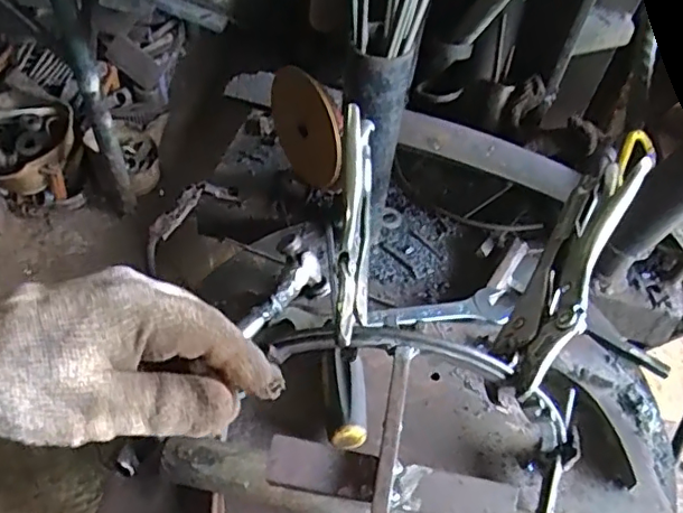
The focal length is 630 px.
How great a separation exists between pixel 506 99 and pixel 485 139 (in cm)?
8.4

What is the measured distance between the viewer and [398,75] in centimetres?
48.0

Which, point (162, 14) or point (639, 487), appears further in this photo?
point (162, 14)

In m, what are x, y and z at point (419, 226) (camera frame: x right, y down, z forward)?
(0.080, -0.031, 0.653)

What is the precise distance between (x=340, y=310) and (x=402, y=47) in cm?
20.5

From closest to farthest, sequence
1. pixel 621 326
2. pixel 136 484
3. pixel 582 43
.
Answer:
1. pixel 136 484
2. pixel 621 326
3. pixel 582 43

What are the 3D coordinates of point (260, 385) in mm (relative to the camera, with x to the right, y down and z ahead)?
(-41, 65, 317)

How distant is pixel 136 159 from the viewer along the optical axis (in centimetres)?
163.9

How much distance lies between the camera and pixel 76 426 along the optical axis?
0.894 ft

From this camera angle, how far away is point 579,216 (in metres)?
0.48

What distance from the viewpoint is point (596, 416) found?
1.618 feet

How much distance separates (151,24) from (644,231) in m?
1.67

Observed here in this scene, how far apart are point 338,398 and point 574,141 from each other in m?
0.39

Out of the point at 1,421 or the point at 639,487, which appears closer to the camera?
the point at 1,421

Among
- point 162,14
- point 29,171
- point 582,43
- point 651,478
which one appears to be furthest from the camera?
point 162,14

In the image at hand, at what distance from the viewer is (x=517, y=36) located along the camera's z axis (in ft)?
2.22

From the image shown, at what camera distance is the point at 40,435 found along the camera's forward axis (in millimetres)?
272

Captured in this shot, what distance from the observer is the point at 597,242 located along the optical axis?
44.8cm

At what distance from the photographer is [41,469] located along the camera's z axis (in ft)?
4.06

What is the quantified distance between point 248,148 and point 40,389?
0.49 m

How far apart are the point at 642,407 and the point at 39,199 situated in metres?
1.51

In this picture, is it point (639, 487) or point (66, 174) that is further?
point (66, 174)

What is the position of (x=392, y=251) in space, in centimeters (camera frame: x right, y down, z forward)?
(5.0, -0.5, 62.7)
